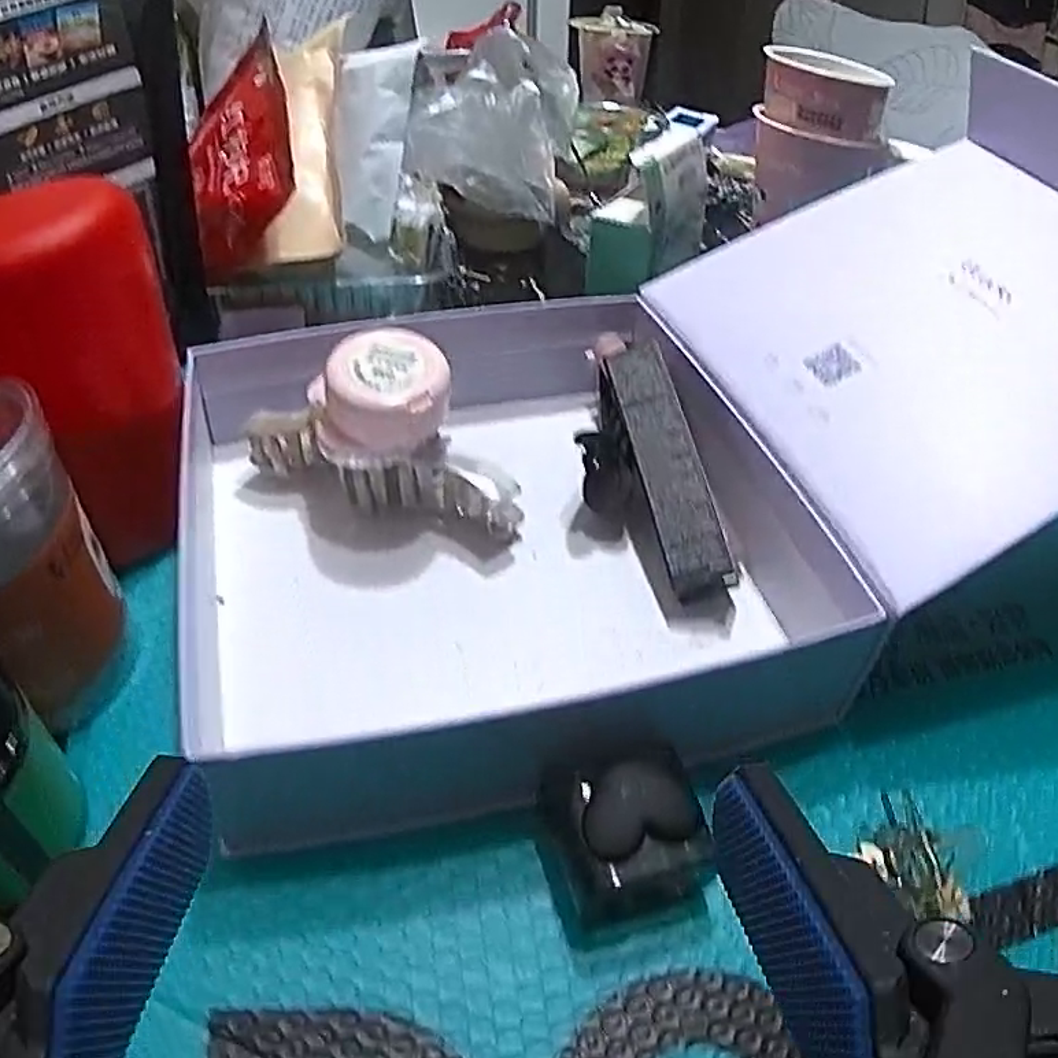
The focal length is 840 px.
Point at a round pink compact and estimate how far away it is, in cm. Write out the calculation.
Pixel: (377, 395)
Edge pixels: (329, 357), (441, 423)
Apparent size = sqrt((441 - 329)^2 + (423 - 357)^2) = 130 px
True size ≈ 5.2 cm
Depth = focal length * true size / apparent size = 840 * 5.2 / 130 = 33.6 cm
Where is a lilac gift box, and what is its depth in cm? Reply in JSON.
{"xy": [940, 351], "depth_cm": 29.4}
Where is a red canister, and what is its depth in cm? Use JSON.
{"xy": [58, 272], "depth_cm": 26.5}
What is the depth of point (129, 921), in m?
0.08
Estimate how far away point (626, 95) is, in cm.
79.8
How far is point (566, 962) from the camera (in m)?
0.23
